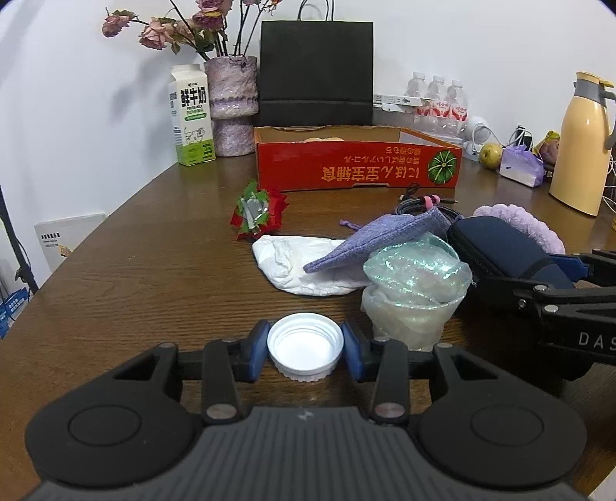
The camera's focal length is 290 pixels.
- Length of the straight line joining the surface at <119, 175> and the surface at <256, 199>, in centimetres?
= 72.8
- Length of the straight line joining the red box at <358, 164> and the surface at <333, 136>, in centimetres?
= 22.5
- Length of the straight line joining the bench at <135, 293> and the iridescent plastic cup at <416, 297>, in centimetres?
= 21.1
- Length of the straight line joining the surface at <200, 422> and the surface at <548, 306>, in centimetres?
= 14.9
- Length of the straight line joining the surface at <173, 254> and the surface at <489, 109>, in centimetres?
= 93.4
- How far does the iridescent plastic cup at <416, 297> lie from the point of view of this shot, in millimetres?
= 134
